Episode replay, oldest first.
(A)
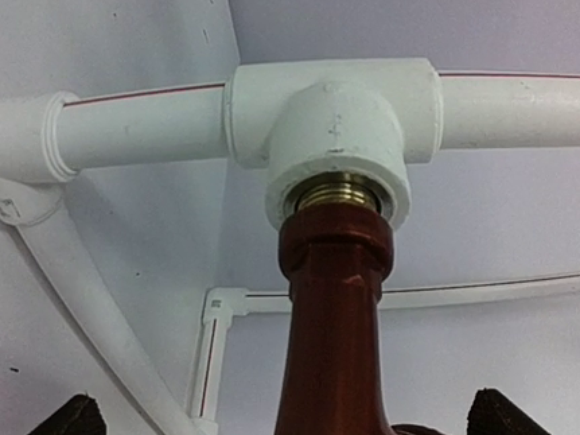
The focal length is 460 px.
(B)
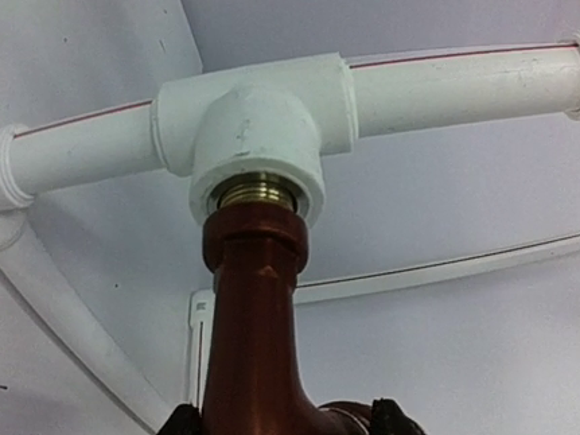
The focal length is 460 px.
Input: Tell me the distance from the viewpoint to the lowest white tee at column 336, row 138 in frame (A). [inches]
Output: 4.3 in.
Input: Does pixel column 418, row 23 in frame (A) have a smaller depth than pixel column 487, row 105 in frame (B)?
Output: No.
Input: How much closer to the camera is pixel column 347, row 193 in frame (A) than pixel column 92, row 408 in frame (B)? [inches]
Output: 6.5 in.
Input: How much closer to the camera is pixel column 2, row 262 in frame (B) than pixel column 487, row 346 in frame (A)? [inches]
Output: 15.2 in.
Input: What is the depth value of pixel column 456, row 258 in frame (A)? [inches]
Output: 25.0 in.
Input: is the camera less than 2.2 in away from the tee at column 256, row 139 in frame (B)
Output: No.
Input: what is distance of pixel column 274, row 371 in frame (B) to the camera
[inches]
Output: 3.5 in.
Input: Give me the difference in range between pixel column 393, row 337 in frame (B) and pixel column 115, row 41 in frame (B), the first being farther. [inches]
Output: 8.3 in.
